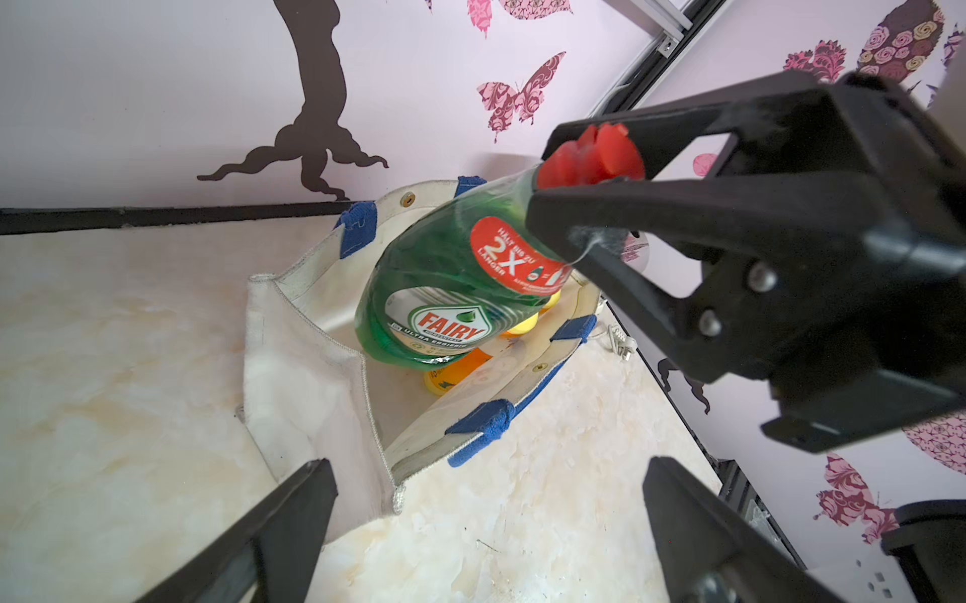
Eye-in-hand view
Moving straight along its axis, the tool tip reaches the level of the bag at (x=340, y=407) after 92 mm.
In the photo, the bag is found to the left of the gripper.
